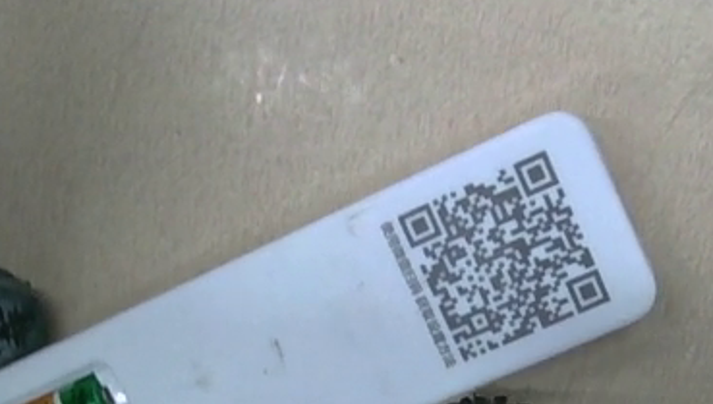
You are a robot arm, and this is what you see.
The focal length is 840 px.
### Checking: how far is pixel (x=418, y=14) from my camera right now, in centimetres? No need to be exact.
about 15 centimetres

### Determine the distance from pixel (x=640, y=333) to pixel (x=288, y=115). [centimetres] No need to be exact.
about 7 centimetres

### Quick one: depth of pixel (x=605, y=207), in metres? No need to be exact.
about 0.12 metres

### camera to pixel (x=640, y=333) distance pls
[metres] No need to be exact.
about 0.14 metres

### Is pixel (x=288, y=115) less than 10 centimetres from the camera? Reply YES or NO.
NO

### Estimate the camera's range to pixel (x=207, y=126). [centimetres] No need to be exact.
about 16 centimetres

